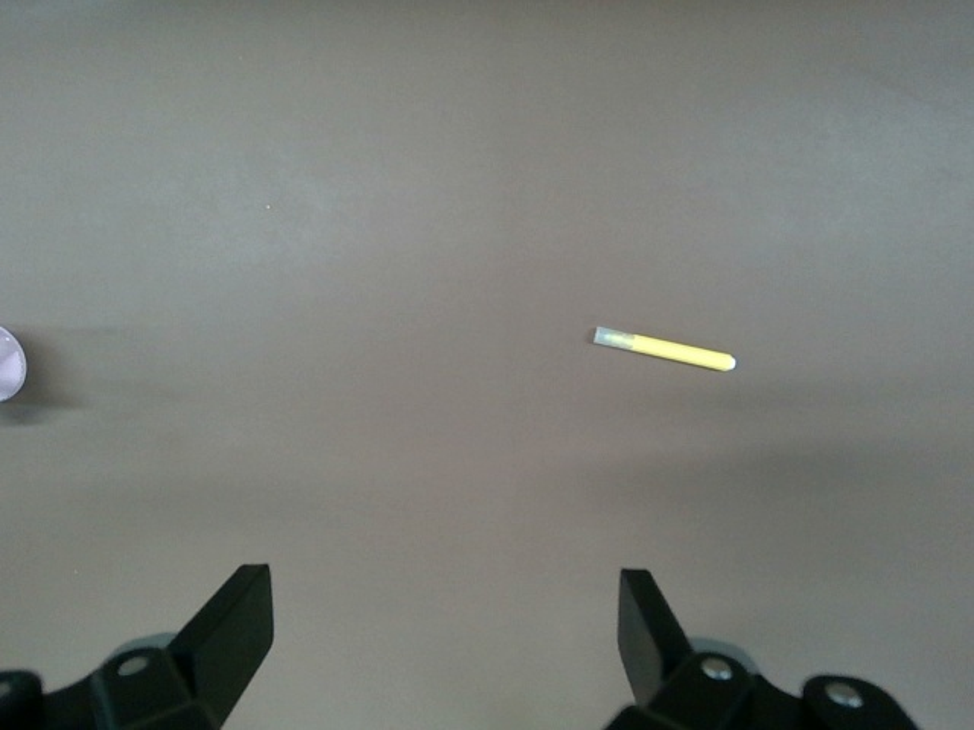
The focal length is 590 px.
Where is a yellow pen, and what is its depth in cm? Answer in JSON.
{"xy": [665, 350], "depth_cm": 55.2}
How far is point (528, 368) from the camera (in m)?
0.564
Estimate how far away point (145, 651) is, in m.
0.117
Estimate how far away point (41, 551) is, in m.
0.612
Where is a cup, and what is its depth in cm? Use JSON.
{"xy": [8, 364], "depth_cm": 55.3}
